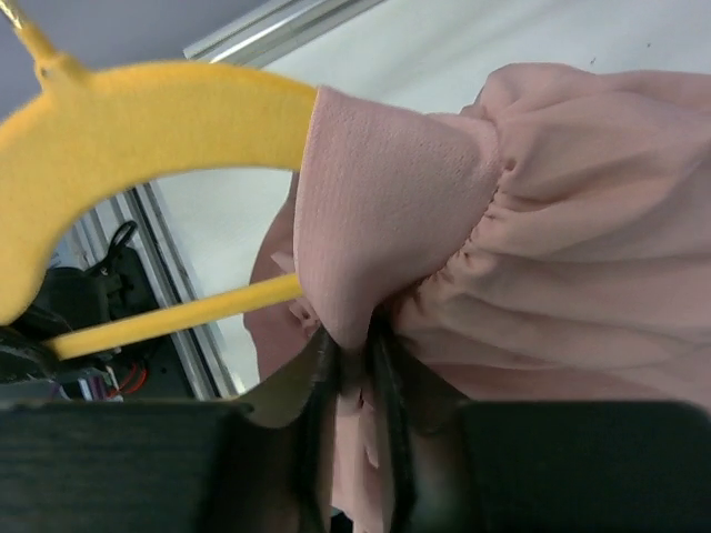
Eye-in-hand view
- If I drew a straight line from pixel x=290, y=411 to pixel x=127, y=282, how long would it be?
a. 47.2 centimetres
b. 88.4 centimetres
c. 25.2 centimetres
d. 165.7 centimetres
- a
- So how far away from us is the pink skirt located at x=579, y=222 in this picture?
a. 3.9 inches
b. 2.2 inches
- a
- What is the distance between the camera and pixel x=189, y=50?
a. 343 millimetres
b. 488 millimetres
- b
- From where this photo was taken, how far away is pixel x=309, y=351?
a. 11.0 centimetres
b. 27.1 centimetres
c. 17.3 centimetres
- a
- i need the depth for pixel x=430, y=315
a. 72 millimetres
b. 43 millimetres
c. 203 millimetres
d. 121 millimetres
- d
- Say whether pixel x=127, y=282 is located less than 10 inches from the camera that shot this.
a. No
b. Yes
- a
